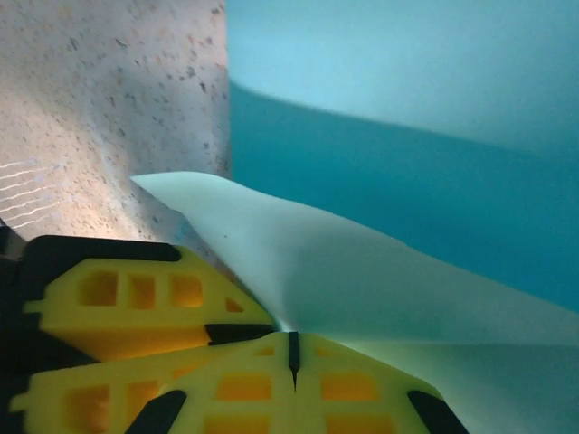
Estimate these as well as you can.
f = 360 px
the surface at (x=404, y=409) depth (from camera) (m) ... 0.057
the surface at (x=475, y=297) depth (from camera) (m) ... 0.062
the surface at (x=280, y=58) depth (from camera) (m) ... 0.073
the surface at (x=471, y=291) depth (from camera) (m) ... 0.062
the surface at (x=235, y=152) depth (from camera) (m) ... 0.094
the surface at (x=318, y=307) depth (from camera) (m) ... 0.086
